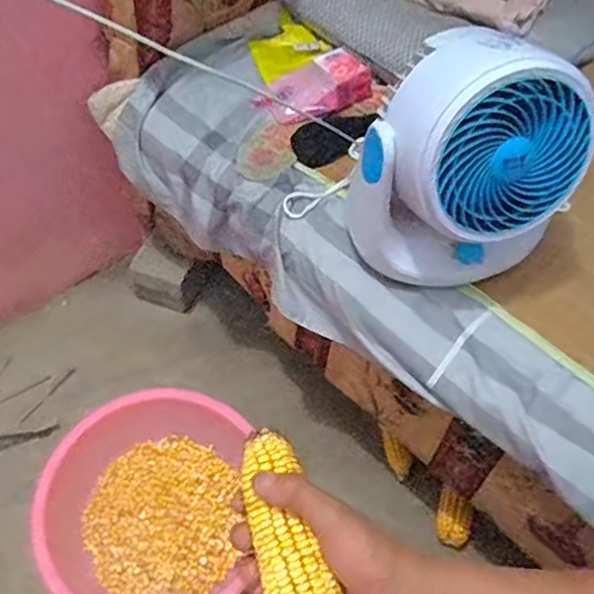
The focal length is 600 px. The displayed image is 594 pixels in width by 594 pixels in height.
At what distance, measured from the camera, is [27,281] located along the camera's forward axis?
3.775ft

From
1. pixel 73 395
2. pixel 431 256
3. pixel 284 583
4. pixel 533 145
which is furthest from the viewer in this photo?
pixel 73 395

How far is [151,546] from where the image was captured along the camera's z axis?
2.887ft

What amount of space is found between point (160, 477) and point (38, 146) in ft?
2.020

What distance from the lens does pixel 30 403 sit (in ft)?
3.354

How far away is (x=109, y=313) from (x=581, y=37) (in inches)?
37.27

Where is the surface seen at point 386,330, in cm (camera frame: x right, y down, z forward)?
(10.5, 3.9, 71.5)

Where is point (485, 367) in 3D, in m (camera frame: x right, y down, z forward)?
(0.209, 0.078, 0.687)

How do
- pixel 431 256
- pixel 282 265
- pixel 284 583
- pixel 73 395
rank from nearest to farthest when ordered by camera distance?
pixel 284 583 < pixel 431 256 < pixel 282 265 < pixel 73 395

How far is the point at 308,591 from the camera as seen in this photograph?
0.368 meters

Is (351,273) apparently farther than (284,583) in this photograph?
Yes

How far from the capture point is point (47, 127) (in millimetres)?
1025

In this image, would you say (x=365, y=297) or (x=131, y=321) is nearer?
(x=365, y=297)

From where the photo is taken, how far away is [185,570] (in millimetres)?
867

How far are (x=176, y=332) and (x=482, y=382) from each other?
0.628m

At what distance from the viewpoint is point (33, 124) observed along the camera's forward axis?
3.328ft

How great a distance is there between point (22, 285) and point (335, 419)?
65.9 centimetres

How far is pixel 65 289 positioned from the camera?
1.176 meters

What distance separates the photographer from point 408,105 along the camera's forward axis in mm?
632

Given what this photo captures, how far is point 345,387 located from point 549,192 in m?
0.384

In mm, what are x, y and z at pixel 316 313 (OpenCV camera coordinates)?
(25, 22, 777)

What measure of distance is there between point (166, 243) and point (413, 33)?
551 mm
